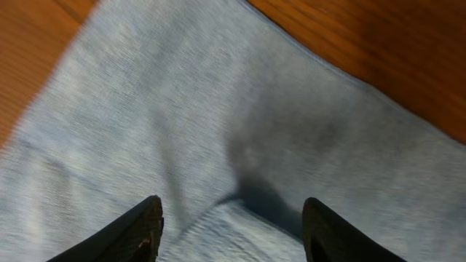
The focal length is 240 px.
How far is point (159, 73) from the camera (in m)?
0.146
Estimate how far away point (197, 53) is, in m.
0.145
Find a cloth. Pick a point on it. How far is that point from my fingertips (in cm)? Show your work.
Where the fingertips would meet: pixel (230, 216), depth ~ 9.5 cm
Cloth: pixel (190, 111), depth ~ 14.8 cm
Forward = object depth - fingertip depth = 14.8 - 9.5 = 5.3 cm
Right of the fingertips ~ -2.5 cm
Down from the fingertips ~ -4.6 cm
Distance = sqrt(forward**2 + right**2 + down**2) = sqrt(5.3**2 + (-2.5)**2 + (-4.6)**2) = 7.4 cm
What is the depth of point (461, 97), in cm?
14.7
